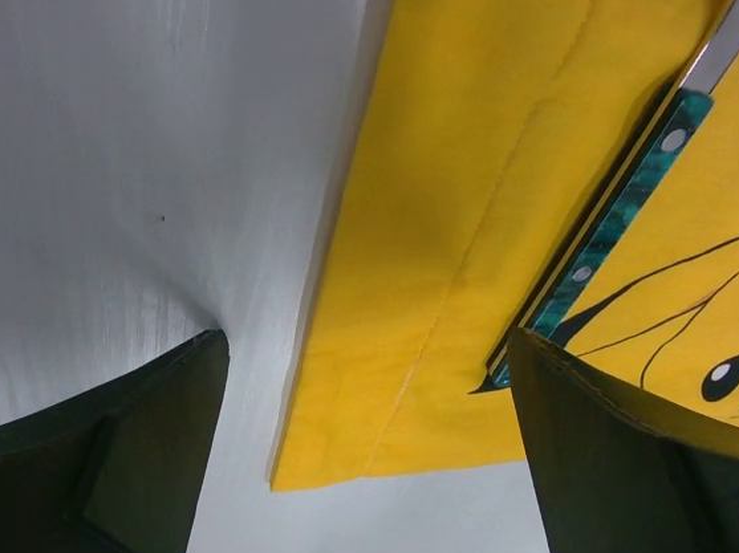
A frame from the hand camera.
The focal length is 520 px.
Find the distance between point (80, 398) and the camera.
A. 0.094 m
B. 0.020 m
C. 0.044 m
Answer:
A. 0.094 m
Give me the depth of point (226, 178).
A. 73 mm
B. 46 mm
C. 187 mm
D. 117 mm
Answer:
D. 117 mm
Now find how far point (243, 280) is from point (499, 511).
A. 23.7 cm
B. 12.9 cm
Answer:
A. 23.7 cm
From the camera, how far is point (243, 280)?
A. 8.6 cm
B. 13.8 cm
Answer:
B. 13.8 cm
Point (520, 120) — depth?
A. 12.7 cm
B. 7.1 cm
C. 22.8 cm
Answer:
A. 12.7 cm
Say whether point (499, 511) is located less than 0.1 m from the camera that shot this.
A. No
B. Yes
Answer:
A. No
